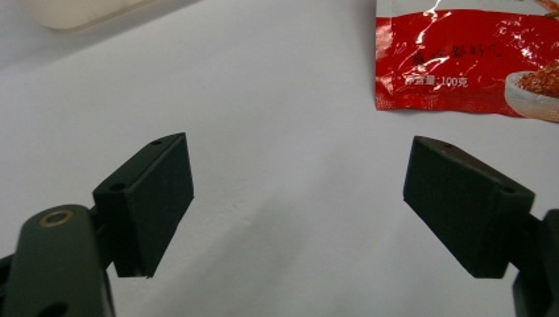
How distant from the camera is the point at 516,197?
63 millimetres

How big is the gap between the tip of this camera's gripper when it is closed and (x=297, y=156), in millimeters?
58

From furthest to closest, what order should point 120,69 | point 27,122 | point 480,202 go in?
point 120,69
point 27,122
point 480,202

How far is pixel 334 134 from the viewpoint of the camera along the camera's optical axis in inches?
6.89

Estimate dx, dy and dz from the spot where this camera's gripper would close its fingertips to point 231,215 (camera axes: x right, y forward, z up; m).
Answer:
(-0.029, 0.038, -0.034)

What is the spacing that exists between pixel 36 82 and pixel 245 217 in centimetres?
16.9

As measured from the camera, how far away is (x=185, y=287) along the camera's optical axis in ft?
0.418

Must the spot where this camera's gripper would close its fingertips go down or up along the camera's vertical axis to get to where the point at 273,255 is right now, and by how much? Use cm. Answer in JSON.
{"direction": "down", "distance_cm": 5.1}

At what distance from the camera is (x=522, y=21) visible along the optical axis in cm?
18.7

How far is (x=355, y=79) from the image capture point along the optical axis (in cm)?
20.0

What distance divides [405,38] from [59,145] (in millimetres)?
226

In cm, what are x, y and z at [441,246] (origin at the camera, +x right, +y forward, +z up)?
(8.0, 14.1, -4.3)

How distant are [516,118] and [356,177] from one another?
4.85 inches

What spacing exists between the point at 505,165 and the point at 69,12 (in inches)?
11.88

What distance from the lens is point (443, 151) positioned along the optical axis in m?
0.083

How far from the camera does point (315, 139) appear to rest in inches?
6.79

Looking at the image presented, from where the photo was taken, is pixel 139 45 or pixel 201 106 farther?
pixel 139 45

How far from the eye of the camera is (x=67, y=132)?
0.168 m

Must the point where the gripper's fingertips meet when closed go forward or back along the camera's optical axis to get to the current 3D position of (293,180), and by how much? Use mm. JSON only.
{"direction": "forward", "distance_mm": 50}

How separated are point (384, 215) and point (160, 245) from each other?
11.1cm

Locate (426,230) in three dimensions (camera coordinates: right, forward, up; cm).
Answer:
(7.5, 14.5, -3.7)

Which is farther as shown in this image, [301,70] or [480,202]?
[301,70]

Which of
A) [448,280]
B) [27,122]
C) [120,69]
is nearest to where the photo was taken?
[448,280]

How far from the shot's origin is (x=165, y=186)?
0.086 m

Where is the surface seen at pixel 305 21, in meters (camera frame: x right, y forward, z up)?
(0.021, 0.232, 0.111)

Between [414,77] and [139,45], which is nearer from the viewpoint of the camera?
[414,77]
